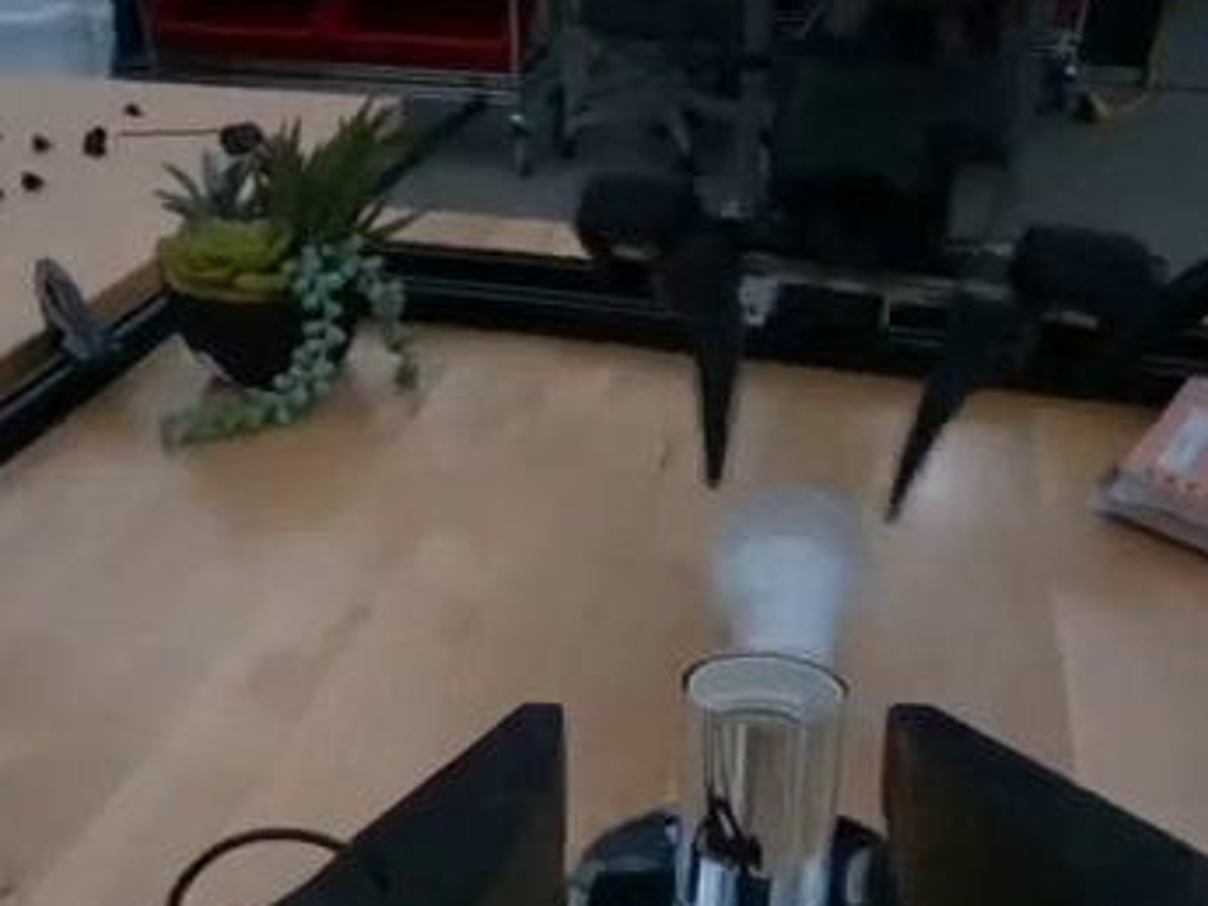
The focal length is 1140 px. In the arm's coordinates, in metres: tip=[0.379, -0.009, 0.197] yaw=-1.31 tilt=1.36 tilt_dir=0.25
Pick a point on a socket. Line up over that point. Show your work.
Socket: pixel (754, 865)
Where the gripper would land: below the image
Offset right in the image ≈ 0.030 m
Offset up in the image ≈ 0.113 m
Image right, in the arm's axes = (cos(yaw), sin(yaw)) = (cos(-1.31), sin(-1.31)) = (0.258, -0.966)
Image up, in the arm's axes = (-sin(yaw), cos(yaw)) = (0.966, 0.258)
Move = offset right * image right + offset up * image up = 0.030 * (0.258, -0.966) + 0.113 * (0.966, 0.258) = (0.117, 0.000) m
New position = tip + move = (0.379, -0.009) + (0.117, 0.000) = (0.496, -0.009) m
Distance to move = sqrt(0.117^2 + 0.000^2) = 0.117 m
Lined up already (within 0.02 m)? 0.117 >= 0.02, so no
